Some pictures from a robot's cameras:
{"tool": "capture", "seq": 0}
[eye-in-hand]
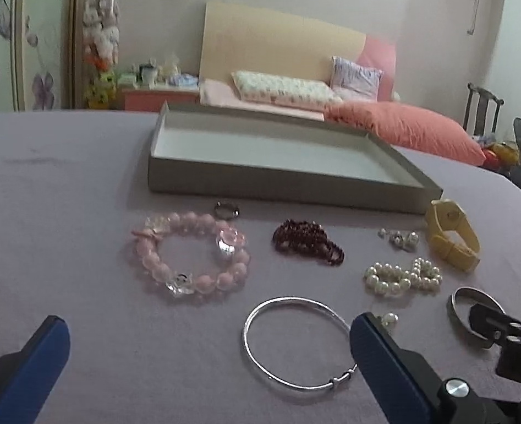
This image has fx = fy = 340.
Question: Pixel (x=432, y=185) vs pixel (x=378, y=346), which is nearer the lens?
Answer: Pixel (x=378, y=346)

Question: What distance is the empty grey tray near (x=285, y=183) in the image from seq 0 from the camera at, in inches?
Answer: Approximately 12.4 inches

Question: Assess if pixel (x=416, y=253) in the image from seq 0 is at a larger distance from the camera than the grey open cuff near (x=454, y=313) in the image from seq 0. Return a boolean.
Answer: True

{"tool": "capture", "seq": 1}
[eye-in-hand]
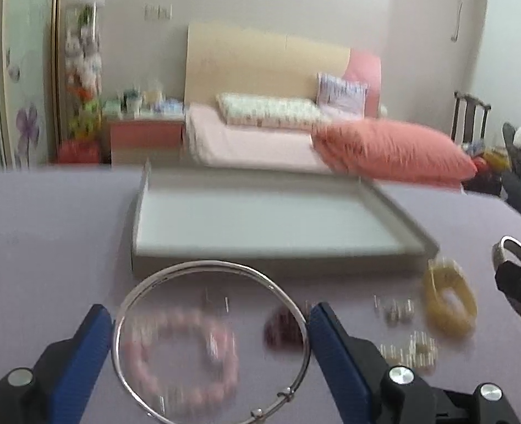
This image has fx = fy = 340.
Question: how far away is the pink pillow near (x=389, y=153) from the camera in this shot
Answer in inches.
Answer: Approximately 51.8 inches

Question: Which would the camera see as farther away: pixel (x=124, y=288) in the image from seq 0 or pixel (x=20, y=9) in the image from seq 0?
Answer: Pixel (x=20, y=9) in the image from seq 0

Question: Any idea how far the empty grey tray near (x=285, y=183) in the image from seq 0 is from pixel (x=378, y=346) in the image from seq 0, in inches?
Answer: Approximately 9.2 inches

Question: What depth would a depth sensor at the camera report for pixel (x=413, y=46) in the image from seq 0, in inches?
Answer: Approximately 93.4 inches

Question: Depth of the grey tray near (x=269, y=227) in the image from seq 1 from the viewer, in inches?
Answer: Approximately 15.4 inches

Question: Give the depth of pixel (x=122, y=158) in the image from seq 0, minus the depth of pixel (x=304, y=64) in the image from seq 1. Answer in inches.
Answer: -73.7 inches

